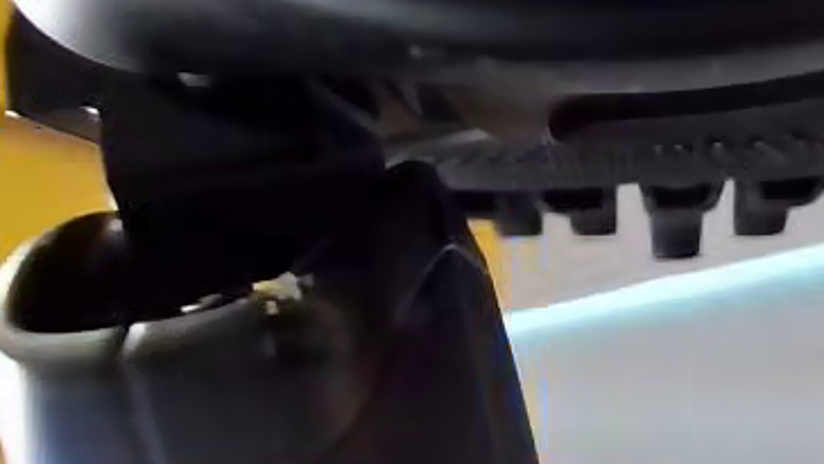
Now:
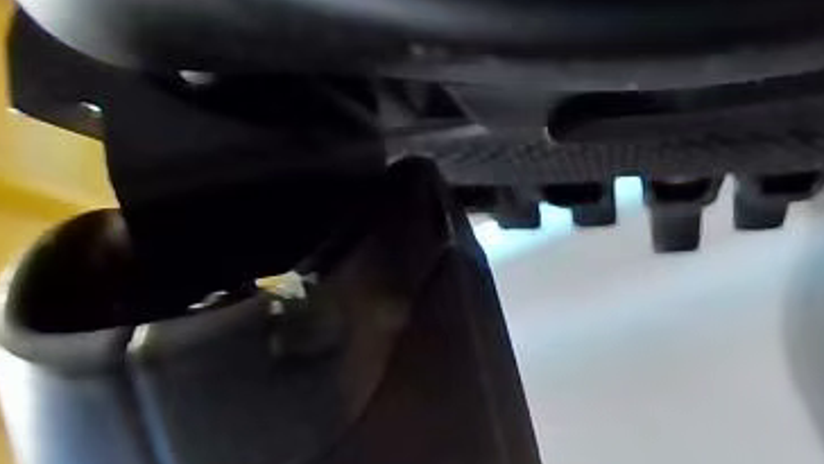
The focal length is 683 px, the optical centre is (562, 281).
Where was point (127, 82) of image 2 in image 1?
on the gripper
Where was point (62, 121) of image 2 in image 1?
on the gripper
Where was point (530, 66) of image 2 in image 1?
on the gripper
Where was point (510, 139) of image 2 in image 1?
on the gripper
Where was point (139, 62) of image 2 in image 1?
on the gripper
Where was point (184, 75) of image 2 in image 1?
on the gripper
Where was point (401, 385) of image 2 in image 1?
on the gripper
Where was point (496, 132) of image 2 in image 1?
on the gripper
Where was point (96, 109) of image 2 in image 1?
on the gripper
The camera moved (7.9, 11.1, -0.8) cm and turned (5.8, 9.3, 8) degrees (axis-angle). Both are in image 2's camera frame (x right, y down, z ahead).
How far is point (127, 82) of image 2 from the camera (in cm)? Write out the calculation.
Match in image 1: it moves with the camera, so can't triangulate
Estimated depth ≈ 6.9 cm
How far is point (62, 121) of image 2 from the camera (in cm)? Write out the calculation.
Match in image 1: it moves with the camera, so can't triangulate
Estimated depth ≈ 7.3 cm
